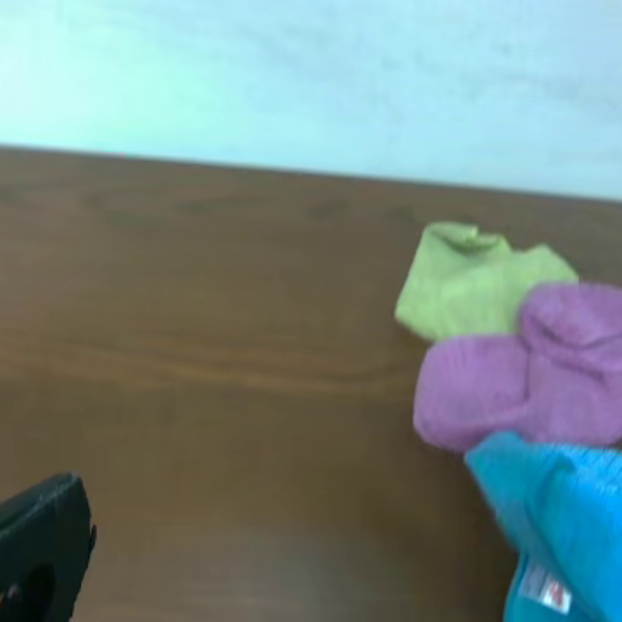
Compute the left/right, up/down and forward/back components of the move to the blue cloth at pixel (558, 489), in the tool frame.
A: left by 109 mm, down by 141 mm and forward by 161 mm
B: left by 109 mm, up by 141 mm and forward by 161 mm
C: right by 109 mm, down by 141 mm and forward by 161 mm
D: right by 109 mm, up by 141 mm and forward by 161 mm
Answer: C: right by 109 mm, down by 141 mm and forward by 161 mm
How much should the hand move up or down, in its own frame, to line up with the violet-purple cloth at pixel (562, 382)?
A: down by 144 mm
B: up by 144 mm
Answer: A: down by 144 mm
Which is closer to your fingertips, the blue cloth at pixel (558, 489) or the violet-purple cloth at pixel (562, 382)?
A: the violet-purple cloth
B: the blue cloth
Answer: B: the blue cloth
